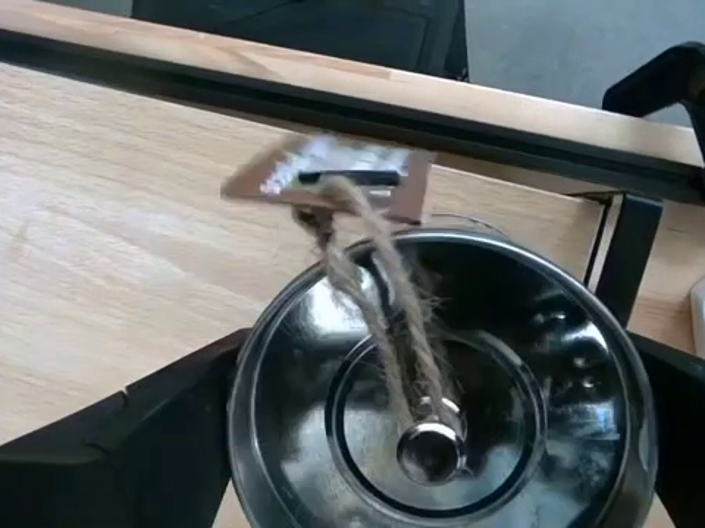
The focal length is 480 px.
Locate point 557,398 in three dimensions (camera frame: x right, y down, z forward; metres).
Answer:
(0.038, 0.025, 0.084)

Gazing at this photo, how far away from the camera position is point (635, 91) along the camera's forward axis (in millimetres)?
272

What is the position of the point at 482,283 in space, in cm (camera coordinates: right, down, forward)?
(2.4, 0.4, 8.5)

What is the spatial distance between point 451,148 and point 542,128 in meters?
0.05

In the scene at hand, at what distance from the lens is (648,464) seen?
77 millimetres

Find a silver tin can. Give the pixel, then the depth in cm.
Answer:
(438, 396), 8.2 cm

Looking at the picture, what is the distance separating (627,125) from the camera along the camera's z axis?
0.26m

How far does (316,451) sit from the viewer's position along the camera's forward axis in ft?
0.30

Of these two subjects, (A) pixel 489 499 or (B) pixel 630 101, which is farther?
(B) pixel 630 101

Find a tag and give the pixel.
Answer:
(334, 167)

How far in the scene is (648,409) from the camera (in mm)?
77

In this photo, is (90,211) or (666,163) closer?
(90,211)

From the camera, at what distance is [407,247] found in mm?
87

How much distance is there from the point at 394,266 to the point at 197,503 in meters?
0.05

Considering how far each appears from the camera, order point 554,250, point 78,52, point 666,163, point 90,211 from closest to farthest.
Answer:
point 554,250 < point 90,211 < point 666,163 < point 78,52

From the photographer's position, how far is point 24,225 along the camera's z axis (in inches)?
7.66

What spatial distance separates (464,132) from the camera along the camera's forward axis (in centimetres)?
26.3

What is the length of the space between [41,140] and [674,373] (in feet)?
0.70

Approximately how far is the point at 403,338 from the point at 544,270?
28mm
